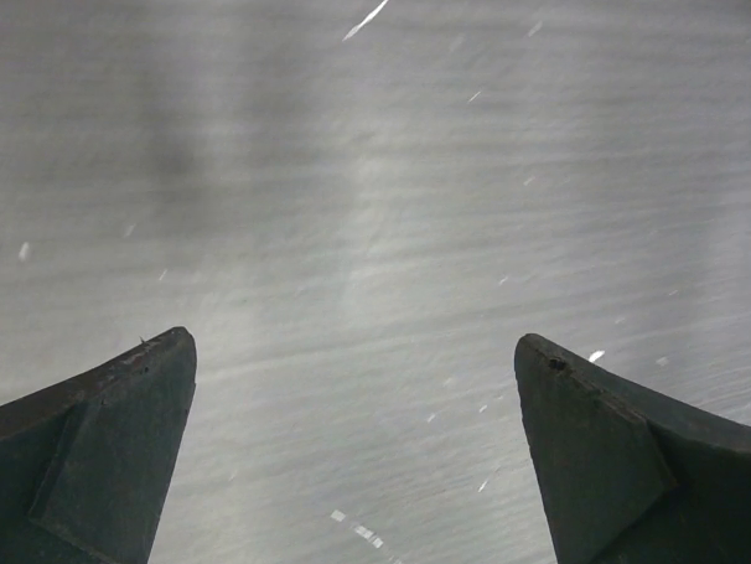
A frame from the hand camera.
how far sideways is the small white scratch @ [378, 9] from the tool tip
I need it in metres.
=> 0.009 m right
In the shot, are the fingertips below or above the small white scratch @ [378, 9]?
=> below
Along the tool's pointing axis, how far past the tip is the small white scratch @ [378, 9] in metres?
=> 0.139 m
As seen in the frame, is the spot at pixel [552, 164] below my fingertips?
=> no
